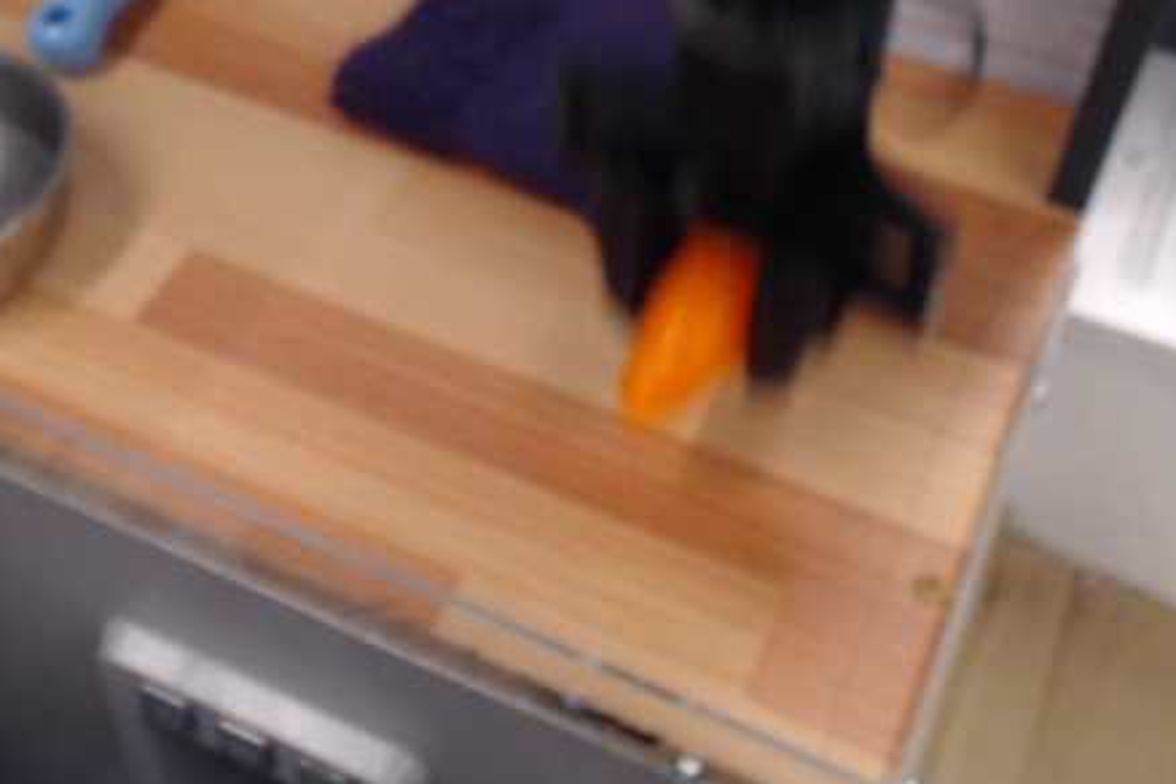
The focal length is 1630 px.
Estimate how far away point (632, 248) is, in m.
0.40
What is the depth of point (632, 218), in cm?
39.4
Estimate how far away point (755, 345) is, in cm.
38.9
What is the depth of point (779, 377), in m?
0.39
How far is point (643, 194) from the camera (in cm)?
39.1
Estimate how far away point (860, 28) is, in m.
0.36
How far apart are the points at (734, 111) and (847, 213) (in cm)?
3.4
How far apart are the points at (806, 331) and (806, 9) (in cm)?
8.2
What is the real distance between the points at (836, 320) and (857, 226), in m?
0.05
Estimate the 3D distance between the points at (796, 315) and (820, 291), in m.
0.01
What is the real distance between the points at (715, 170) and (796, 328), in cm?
4.2
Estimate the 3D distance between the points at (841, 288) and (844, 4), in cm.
6.9
